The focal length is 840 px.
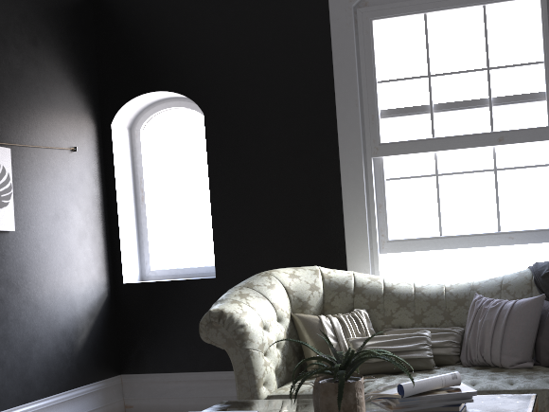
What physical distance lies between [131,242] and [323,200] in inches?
70.4

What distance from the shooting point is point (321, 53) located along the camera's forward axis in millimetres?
6517

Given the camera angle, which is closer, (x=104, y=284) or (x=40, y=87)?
(x=40, y=87)

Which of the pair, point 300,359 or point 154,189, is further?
point 154,189

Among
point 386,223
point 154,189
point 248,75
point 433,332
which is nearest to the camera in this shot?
point 433,332

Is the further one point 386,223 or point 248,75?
point 248,75

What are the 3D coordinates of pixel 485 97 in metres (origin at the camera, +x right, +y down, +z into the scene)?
(1.51, -0.78, 5.99)

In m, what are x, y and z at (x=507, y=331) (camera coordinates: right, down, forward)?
(1.40, 0.75, 4.91)

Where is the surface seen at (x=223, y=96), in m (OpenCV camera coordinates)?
(-0.39, -0.86, 6.79)

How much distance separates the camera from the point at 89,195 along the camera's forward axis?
6.89 meters

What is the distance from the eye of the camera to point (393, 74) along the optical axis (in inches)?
245

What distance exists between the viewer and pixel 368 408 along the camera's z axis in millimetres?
3422

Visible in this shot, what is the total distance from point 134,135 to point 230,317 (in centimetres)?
291

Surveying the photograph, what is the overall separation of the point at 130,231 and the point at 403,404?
4.44 m

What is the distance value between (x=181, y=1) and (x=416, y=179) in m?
2.40

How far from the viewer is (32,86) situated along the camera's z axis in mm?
6350

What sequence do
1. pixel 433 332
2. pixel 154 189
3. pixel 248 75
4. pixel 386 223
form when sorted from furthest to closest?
pixel 154 189 > pixel 248 75 > pixel 386 223 > pixel 433 332

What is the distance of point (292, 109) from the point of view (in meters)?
6.59

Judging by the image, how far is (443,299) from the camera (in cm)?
549

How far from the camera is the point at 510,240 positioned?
5.92 meters

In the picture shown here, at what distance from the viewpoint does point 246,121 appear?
671cm

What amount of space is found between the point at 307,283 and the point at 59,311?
1.97 m

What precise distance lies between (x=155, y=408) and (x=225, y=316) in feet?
7.53
